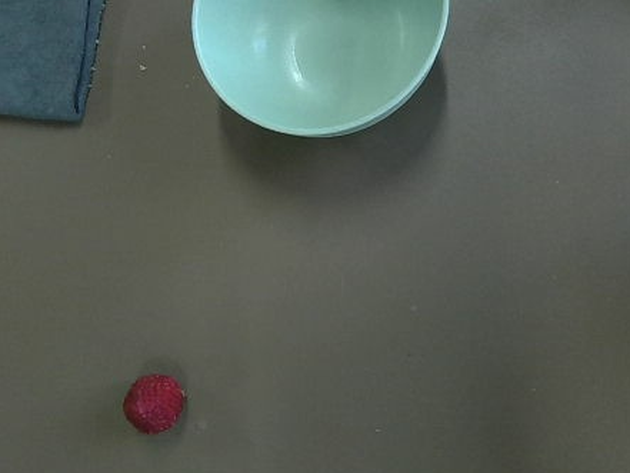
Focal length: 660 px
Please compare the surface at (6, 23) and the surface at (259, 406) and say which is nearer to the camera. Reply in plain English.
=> It looks like the surface at (259, 406) is nearer.
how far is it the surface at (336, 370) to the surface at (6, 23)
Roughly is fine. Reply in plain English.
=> Close to 305 millimetres.
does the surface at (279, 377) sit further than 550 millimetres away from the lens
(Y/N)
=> N
